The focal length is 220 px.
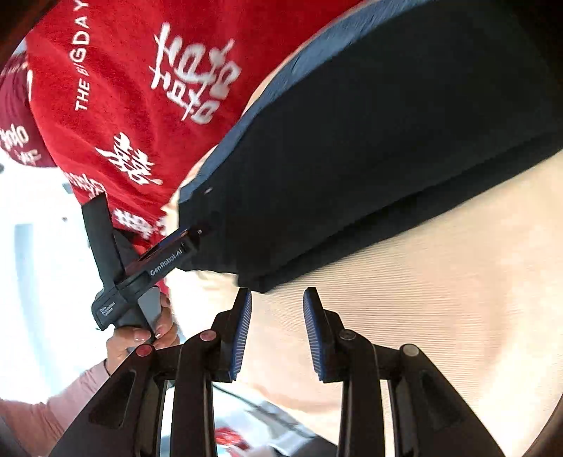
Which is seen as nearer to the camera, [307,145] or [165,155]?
[307,145]

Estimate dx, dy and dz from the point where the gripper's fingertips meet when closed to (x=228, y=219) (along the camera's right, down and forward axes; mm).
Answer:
(-60, -59, 122)

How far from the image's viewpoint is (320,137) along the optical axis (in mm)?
136

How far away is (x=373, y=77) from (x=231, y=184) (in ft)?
0.62

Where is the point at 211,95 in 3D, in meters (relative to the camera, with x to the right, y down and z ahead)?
(-0.090, -0.195, 0.237)

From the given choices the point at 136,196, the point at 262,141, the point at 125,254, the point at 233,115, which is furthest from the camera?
the point at 125,254

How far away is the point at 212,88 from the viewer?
22.3cm

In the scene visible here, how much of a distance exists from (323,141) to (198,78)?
0.657 feet

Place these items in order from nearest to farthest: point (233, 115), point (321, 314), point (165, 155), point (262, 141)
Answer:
point (321, 314) → point (262, 141) → point (233, 115) → point (165, 155)

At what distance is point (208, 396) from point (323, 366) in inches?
1.62

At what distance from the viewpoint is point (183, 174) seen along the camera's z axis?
1.482 feet

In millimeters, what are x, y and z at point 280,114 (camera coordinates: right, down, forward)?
(2, -109, 167)

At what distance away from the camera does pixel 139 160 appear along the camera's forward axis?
0.39m

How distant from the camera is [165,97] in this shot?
232mm

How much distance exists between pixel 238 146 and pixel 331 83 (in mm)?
138

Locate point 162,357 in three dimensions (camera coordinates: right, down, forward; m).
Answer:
(-0.047, 0.048, 0.069)

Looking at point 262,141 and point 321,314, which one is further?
point 262,141

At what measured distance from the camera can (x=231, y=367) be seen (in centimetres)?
6.6

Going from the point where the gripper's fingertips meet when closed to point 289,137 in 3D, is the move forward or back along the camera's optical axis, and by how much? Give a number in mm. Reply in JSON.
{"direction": "forward", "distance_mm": 32}

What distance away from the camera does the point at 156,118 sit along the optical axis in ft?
0.90

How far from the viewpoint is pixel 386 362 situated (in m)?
0.07

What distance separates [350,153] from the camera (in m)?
0.12

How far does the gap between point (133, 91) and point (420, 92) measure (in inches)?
14.38

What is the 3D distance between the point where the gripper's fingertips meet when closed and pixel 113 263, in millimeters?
161

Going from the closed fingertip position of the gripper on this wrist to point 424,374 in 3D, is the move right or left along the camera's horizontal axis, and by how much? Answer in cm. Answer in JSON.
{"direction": "right", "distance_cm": 5.1}

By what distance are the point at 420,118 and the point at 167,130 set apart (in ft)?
1.21

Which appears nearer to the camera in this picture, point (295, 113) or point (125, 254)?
point (295, 113)
